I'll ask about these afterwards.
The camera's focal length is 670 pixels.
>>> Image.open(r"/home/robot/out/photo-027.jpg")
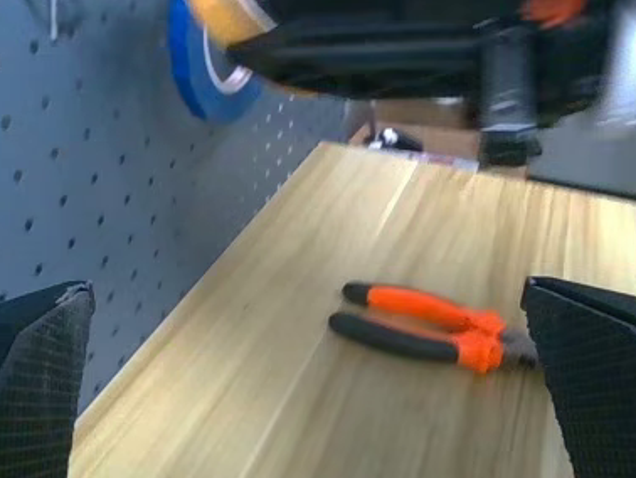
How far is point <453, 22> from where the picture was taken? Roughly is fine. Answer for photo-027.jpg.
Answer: 8 inches.
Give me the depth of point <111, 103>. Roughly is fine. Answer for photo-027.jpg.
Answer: 12 inches.
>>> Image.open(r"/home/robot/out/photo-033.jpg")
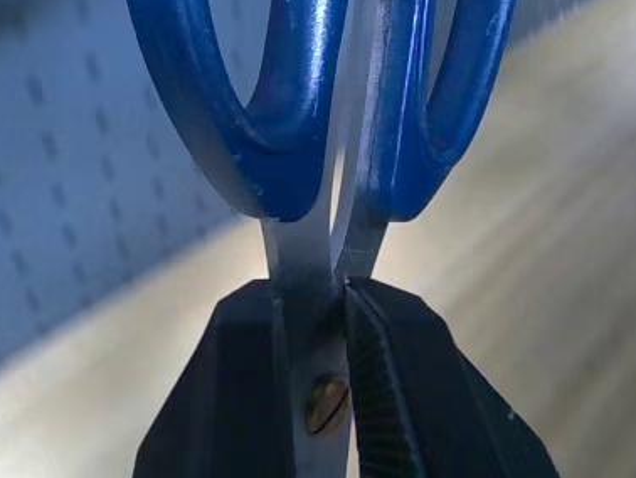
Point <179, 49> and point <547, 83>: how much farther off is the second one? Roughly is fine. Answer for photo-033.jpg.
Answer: 17 inches.
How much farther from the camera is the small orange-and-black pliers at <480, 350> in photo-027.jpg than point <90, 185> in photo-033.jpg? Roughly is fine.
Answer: 5 inches.
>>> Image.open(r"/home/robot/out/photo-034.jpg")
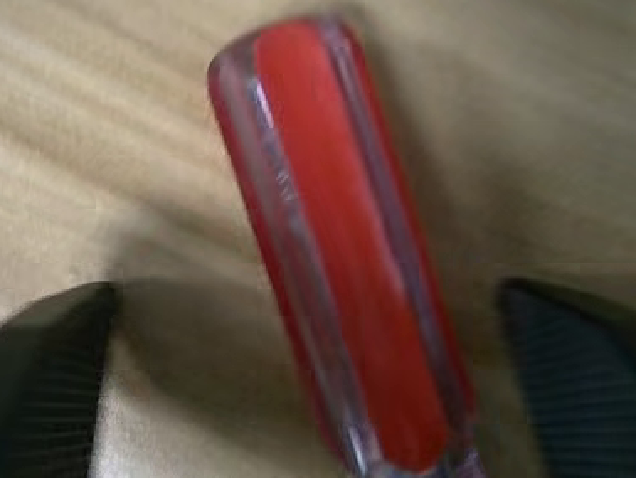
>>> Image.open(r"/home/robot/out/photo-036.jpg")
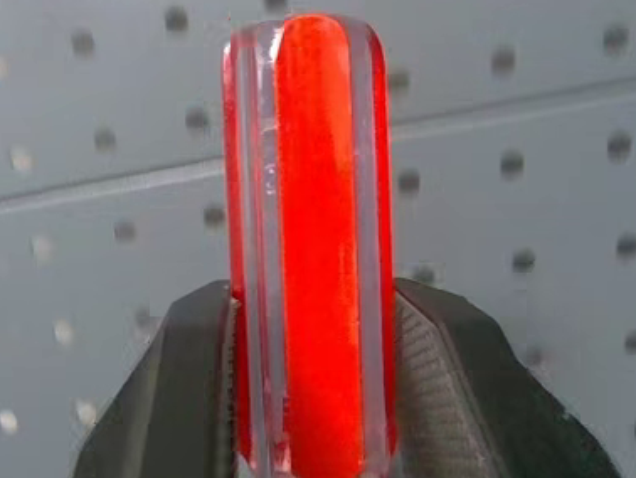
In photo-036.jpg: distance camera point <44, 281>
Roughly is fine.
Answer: 7 inches.
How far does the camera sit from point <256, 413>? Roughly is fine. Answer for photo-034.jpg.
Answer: 4 inches.
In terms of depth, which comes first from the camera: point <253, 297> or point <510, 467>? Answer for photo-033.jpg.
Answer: Point <510, 467>.
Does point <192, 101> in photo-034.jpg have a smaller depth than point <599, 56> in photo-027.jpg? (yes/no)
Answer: Yes.
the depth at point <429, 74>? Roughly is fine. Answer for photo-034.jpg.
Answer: 4 inches.
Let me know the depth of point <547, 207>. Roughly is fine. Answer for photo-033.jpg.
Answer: 16 inches.
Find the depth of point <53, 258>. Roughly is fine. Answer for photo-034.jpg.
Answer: 4 inches.
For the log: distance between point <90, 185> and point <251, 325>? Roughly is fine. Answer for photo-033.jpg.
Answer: 9 inches.
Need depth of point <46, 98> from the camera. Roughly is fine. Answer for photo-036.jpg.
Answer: 6 inches.
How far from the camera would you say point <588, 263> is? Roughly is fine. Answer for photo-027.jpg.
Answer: 20 inches.
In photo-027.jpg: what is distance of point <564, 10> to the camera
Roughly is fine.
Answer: 7 inches.
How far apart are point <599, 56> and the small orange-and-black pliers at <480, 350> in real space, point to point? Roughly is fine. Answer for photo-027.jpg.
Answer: 10 inches.
